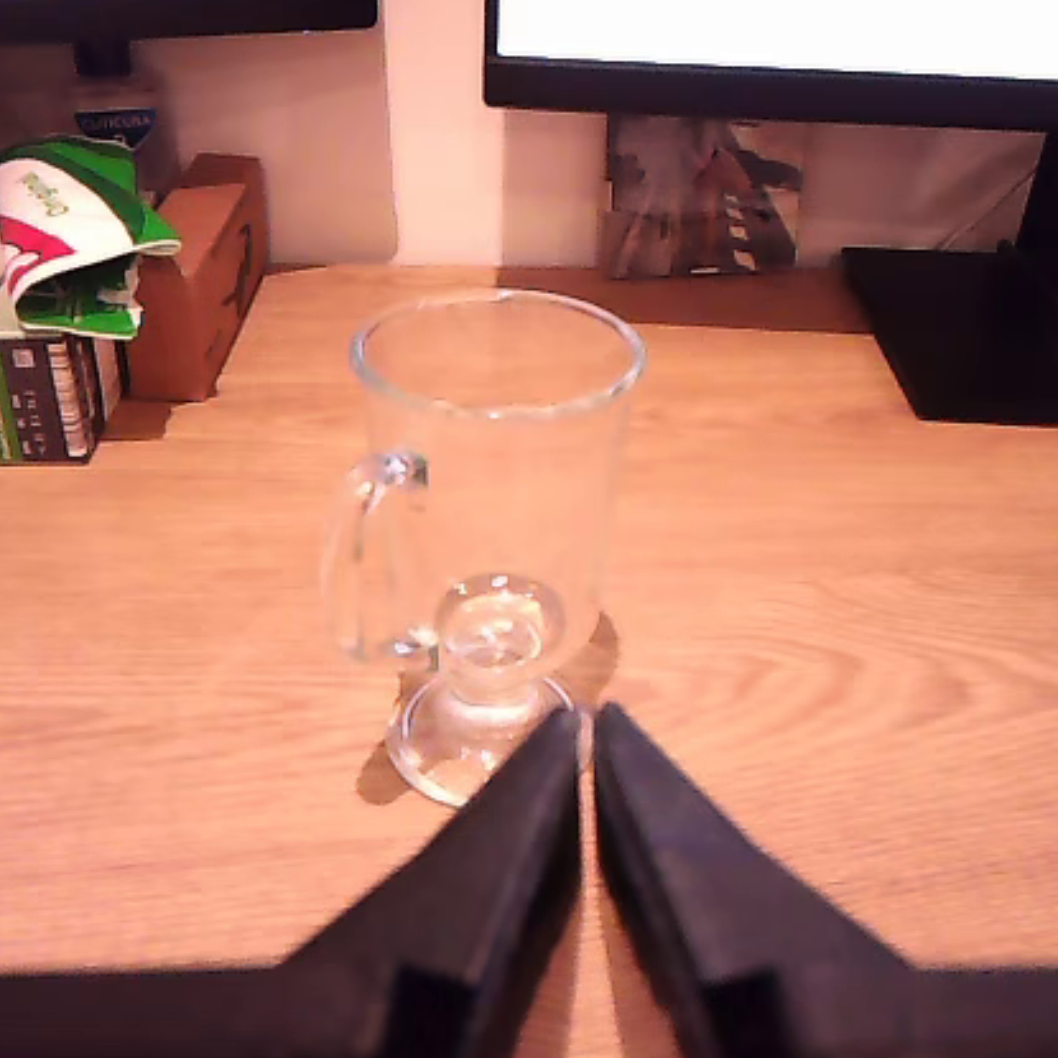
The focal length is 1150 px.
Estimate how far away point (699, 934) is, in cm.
8.2
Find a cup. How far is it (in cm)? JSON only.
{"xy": [467, 539], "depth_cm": 23.7}
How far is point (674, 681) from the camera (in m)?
0.33
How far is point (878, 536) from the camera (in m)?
0.40
